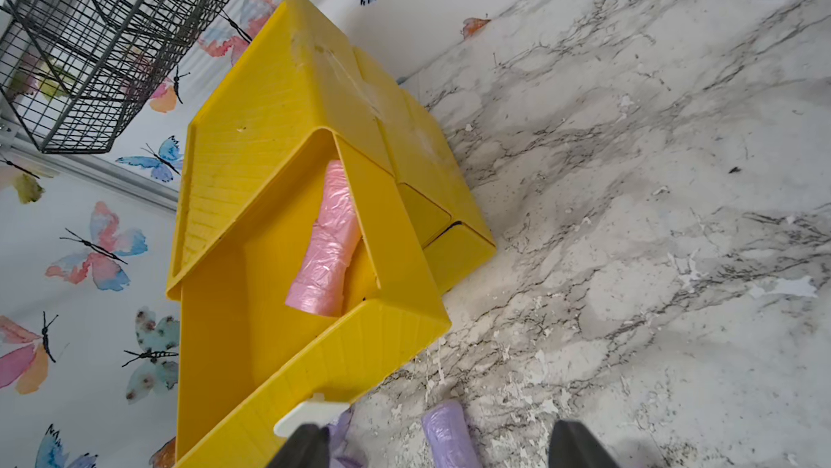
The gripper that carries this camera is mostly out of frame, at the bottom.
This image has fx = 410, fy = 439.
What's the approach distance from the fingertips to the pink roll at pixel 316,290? 159 mm
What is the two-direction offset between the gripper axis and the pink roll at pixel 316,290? 75 mm left; 75 mm down
